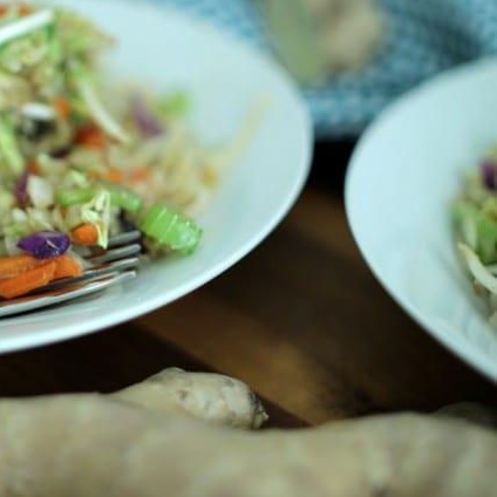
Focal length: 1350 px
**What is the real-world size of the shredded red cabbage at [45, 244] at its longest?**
1.2 centimeters.

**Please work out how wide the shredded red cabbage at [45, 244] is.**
0.6 centimeters.

